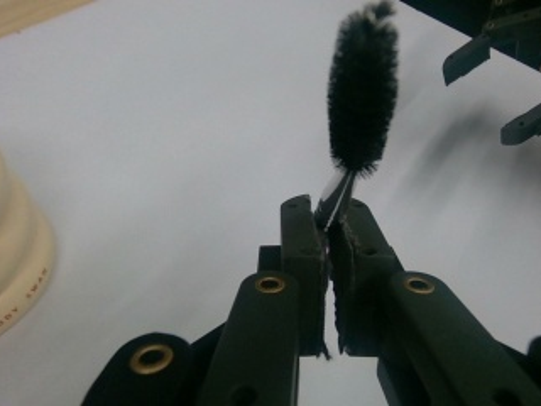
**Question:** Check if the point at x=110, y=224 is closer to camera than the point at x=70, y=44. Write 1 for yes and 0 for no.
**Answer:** 1

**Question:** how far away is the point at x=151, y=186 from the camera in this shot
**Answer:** Estimated at 10.9 inches.

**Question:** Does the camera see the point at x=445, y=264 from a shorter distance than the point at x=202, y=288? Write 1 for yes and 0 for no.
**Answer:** 0

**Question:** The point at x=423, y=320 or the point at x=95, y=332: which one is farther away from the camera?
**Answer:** The point at x=95, y=332 is further.

